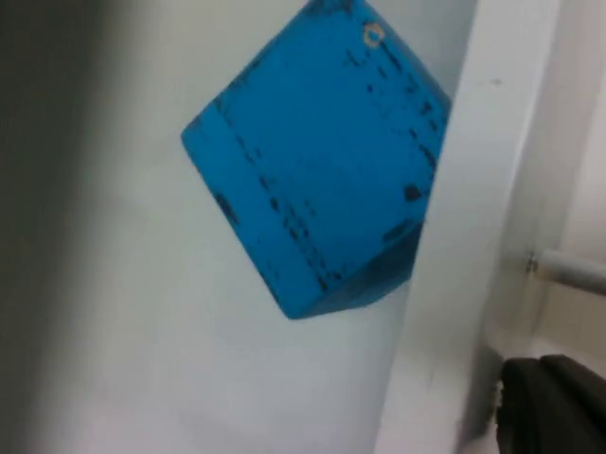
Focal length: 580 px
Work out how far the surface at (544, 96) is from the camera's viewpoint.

3.8 in

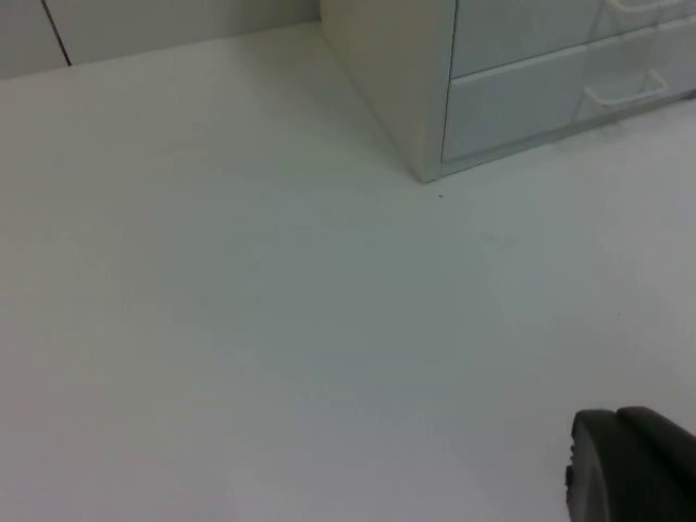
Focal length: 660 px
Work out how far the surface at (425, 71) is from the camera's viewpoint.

19.1 in

